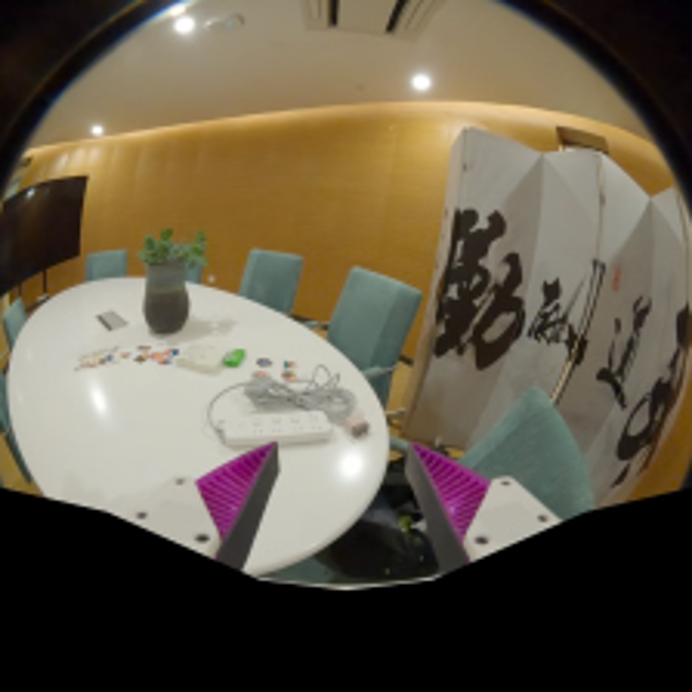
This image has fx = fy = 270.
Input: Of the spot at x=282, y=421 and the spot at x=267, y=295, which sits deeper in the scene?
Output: spot at x=267, y=295
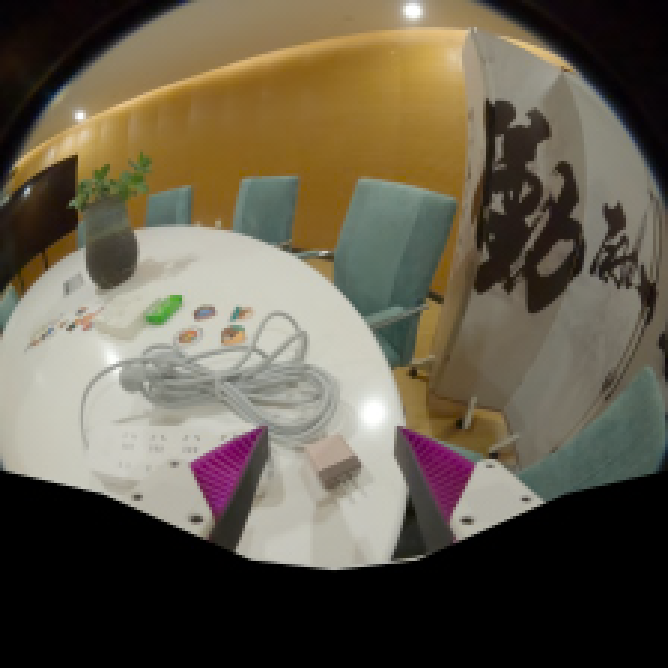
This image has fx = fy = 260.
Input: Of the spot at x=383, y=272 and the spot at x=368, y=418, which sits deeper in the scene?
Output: spot at x=383, y=272
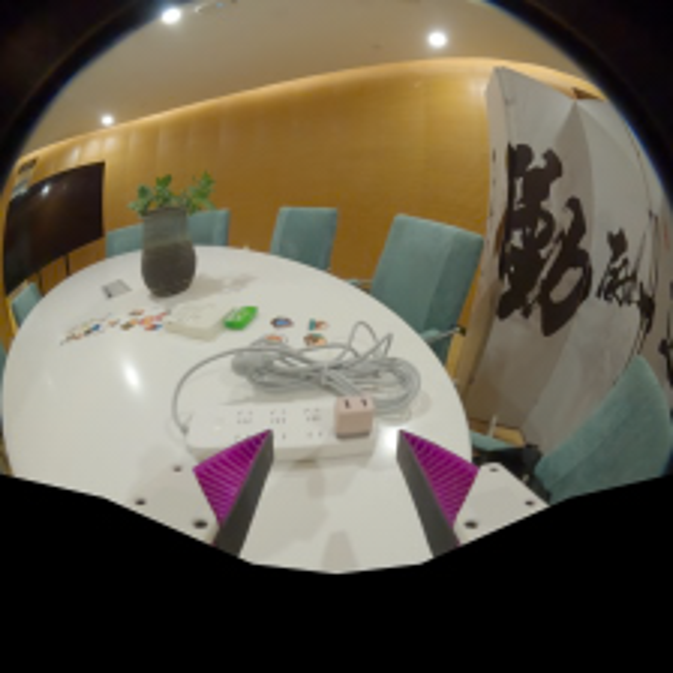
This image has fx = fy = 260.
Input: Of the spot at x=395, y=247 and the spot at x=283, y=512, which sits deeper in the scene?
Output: spot at x=395, y=247
